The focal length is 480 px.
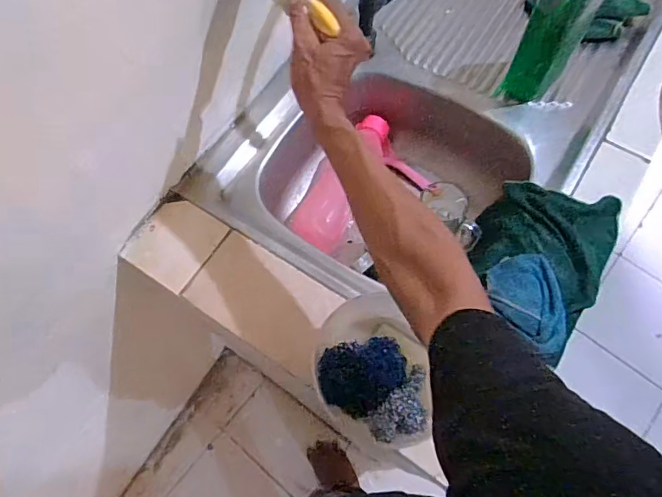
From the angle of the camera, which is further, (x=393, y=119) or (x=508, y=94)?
(x=393, y=119)

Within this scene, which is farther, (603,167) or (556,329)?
(603,167)

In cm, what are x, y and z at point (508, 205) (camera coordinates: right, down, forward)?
(25.3, -6.2, 71.0)

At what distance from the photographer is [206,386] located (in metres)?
1.322

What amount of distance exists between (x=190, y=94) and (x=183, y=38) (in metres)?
0.084

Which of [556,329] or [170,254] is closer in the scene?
[556,329]

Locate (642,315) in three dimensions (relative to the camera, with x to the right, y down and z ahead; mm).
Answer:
(876, 189, 1421)

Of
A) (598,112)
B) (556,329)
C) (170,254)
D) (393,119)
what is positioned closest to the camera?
(556,329)

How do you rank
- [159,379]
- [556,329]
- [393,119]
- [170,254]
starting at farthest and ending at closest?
[159,379], [393,119], [170,254], [556,329]

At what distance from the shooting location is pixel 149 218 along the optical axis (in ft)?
2.260

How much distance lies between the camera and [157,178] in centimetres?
65.4

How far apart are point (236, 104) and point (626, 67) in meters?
0.612

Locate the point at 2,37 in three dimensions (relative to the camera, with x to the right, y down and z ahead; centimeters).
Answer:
(-26.8, -17.2, 37.3)

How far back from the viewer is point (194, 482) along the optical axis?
1.256m

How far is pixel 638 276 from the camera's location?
1.414m

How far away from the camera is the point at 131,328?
4.164 ft

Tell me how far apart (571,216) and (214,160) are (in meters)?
0.522

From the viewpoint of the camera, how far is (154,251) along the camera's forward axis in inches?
26.32

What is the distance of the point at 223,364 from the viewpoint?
1339 millimetres

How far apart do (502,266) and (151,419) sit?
3.403 feet

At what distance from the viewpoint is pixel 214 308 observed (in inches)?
25.35

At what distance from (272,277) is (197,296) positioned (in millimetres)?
105

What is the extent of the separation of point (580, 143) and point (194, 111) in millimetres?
560
